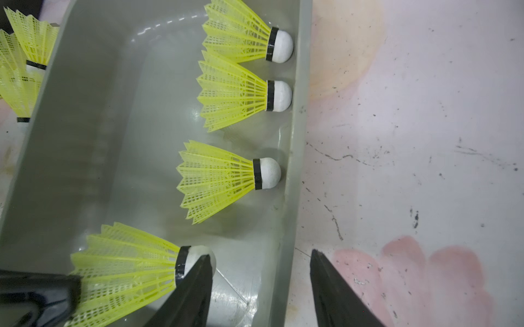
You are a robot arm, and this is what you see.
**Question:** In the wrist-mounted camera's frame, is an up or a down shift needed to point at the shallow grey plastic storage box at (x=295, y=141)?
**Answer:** up

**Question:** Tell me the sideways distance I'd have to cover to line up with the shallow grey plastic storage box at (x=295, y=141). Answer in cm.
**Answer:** right: 2.1cm

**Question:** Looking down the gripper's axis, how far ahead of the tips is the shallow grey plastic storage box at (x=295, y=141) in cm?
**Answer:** about 4.2cm

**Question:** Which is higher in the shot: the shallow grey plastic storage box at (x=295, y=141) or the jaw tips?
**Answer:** the shallow grey plastic storage box at (x=295, y=141)

